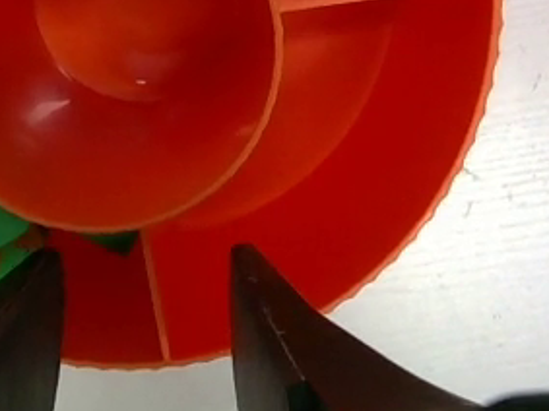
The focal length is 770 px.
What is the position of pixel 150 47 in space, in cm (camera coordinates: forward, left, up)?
(20.8, 3.4, 4.4)

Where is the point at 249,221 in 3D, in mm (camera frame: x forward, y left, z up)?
(204, 7, -4)

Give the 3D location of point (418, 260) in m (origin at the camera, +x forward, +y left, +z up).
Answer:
(0.271, -0.048, -0.018)

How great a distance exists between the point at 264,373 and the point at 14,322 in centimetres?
3.4

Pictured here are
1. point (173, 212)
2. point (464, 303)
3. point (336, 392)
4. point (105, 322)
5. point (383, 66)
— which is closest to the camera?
point (336, 392)

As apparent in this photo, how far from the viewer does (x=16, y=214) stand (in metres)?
0.13

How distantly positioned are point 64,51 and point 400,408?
0.16m

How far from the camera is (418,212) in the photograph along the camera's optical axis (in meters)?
0.16

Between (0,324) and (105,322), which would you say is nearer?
(0,324)

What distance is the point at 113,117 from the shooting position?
0.645ft

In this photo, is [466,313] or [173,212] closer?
[173,212]

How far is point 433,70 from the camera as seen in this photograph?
6.81 inches

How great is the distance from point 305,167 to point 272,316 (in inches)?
4.12

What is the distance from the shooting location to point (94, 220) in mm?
130

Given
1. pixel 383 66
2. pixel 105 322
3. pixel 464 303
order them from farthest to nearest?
pixel 464 303
pixel 383 66
pixel 105 322

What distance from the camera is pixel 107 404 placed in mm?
282

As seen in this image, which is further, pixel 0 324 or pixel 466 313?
pixel 466 313

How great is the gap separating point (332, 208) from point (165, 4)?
0.07 m

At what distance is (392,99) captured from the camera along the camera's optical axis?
18.8 centimetres

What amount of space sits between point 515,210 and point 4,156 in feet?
0.59

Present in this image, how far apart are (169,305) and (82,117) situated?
54 mm

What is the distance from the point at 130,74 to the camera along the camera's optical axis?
209 mm

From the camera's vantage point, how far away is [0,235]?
136 millimetres
